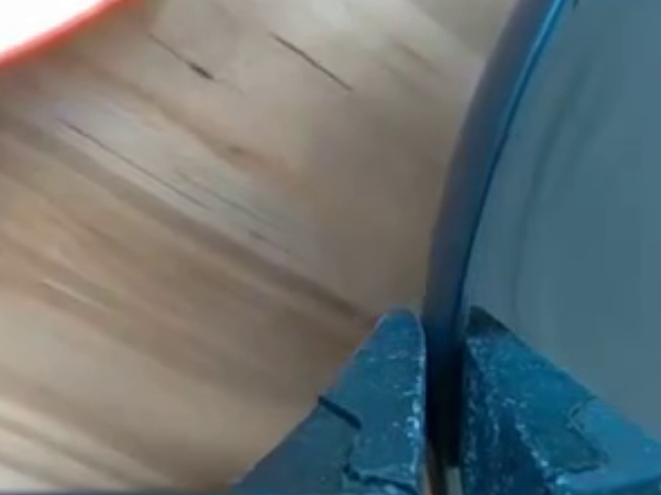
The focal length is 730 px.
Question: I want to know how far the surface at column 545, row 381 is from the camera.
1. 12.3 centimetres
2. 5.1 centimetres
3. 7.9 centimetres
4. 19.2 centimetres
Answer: 3

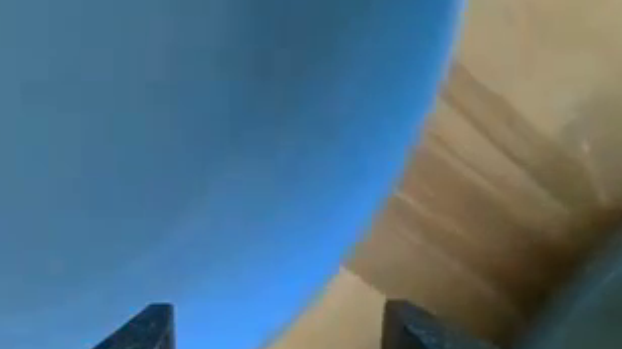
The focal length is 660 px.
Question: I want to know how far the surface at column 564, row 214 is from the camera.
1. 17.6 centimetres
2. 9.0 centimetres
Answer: 1

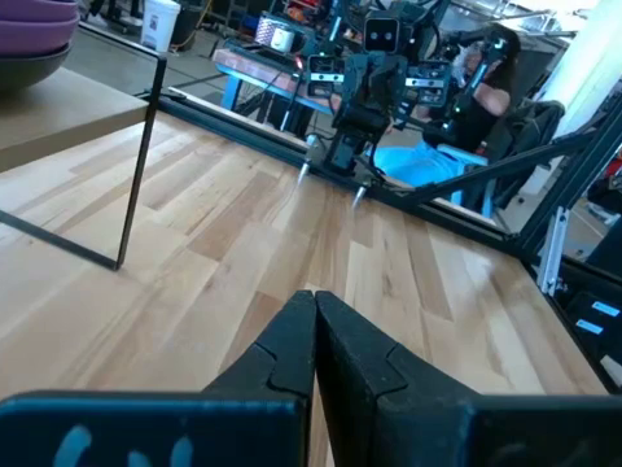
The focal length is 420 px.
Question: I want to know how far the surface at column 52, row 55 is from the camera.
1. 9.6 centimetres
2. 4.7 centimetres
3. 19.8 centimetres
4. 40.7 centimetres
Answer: 3

